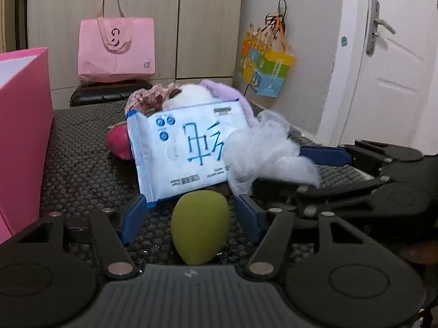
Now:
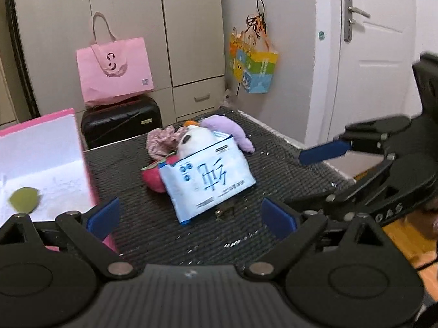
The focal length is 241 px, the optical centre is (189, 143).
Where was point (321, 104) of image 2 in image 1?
[333, 117]
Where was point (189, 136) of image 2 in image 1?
[180, 91]
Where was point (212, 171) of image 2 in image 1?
[204, 137]
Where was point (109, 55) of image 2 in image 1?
[114, 31]
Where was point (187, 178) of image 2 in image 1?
[164, 137]
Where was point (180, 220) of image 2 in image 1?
[143, 200]
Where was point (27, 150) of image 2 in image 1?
out of view
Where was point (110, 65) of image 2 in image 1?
[113, 41]
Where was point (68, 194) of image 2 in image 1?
hidden
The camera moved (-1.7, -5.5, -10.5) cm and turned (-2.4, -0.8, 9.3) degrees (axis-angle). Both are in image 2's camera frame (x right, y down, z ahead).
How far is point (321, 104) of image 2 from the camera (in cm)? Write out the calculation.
In image 1: (333, 117)
Lens distortion: too large to triangulate
Estimated depth ≈ 85.0 cm
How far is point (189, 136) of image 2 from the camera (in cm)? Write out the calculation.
In image 1: (180, 91)
Lens distortion: small
Corrected for the turn = (180, 91) rotated by (2.4, 0.8, -9.3) degrees = (174, 82)
Parallax in y = 82 - 136 = -54 px
Pixels from centre = 82 - 143 = -61 px
Depth = (focal length * move down - pixels from centre * move ahead) / parallax = (241 * (-5.5) - (-61) * (-10.5)) / (-54) = (-1325.5 - 640.5) / (-54) = -1966 / (-54) = 36.4 cm
